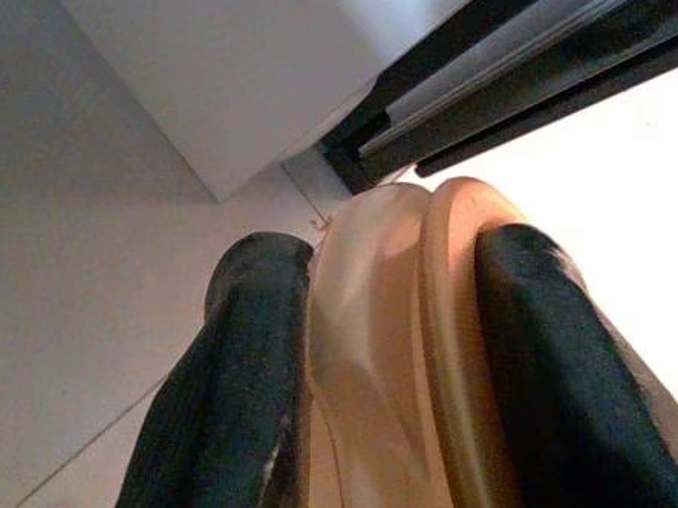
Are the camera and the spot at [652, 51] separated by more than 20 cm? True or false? true
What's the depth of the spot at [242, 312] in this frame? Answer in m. Approximately 0.077 m.
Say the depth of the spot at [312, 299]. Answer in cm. About 9.0 cm from the camera.
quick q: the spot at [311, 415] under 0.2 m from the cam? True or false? true
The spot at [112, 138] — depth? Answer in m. The camera is 0.660 m from the spot at [112, 138].
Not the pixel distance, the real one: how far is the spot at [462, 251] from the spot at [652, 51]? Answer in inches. ~15.3 in
